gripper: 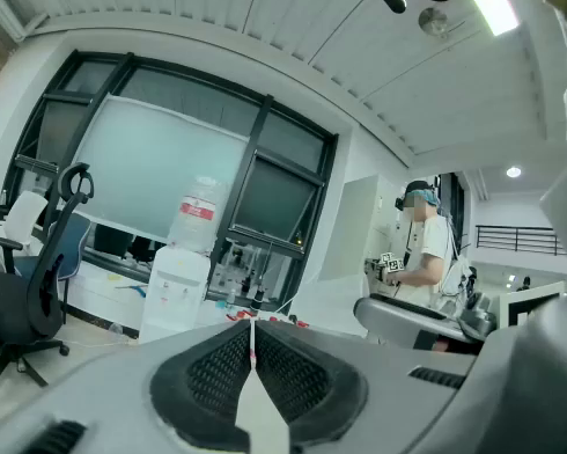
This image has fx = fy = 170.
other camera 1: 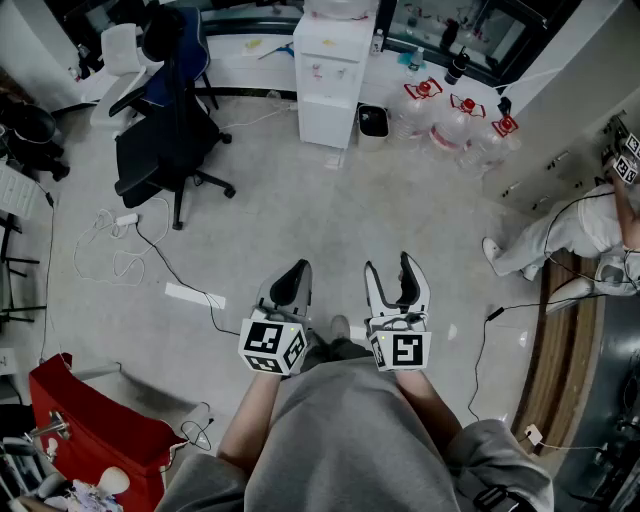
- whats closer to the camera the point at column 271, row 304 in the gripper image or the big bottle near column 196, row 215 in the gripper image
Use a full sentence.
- Between the point at column 271, row 304 in the gripper image and the big bottle near column 196, row 215 in the gripper image, the one closer to the camera is the big bottle near column 196, row 215 in the gripper image.
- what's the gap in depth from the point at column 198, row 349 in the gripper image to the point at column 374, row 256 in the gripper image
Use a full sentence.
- The extra depth of the point at column 374, row 256 in the gripper image over the point at column 198, row 349 in the gripper image is 1.26 metres.
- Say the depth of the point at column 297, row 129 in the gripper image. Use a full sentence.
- The distance from the camera to the point at column 297, row 129 in the gripper image comes out to 1.99 metres.
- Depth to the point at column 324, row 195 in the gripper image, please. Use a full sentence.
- The camera is separated from the point at column 324, row 195 in the gripper image by 1.95 metres.
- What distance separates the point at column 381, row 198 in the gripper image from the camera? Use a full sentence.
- Relative to the camera, the point at column 381, row 198 in the gripper image sits at a depth of 1.36 metres.
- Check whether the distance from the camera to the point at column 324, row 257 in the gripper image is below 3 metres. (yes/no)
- yes
